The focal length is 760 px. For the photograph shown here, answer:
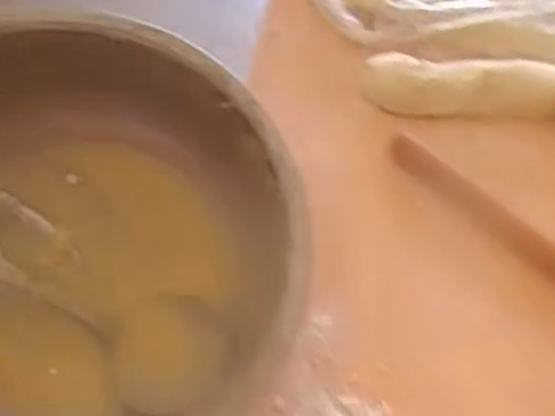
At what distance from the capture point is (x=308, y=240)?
535 mm

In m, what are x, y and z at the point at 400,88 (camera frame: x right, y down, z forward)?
(0.140, -0.136, 0.857)

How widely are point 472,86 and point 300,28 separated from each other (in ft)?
0.839

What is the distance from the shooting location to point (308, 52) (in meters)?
0.961

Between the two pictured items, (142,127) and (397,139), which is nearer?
(142,127)

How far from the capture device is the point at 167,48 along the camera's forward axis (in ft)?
1.856

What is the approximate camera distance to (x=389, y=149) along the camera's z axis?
0.800 meters

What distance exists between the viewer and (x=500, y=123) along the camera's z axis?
0.841 metres

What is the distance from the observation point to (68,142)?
636 millimetres

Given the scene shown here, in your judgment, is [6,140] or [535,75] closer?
[6,140]

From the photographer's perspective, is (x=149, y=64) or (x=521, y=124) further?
(x=521, y=124)

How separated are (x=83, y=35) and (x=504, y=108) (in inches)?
18.74

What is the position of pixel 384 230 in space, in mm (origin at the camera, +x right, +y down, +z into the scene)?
(111, 23, 773)

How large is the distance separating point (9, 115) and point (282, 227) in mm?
263

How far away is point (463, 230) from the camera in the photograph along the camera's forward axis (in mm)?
744

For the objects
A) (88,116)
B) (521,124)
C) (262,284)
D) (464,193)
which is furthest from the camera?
(521,124)

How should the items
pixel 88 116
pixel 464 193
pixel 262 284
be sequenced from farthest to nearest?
pixel 464 193 > pixel 88 116 > pixel 262 284

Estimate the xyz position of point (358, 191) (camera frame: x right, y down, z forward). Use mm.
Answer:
(88, -18, 813)

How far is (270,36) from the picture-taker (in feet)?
3.378

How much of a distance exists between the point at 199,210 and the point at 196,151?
4.7 centimetres

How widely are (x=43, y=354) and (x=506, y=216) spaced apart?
1.475 ft

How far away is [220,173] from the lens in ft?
1.925

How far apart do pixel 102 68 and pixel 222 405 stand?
273 millimetres
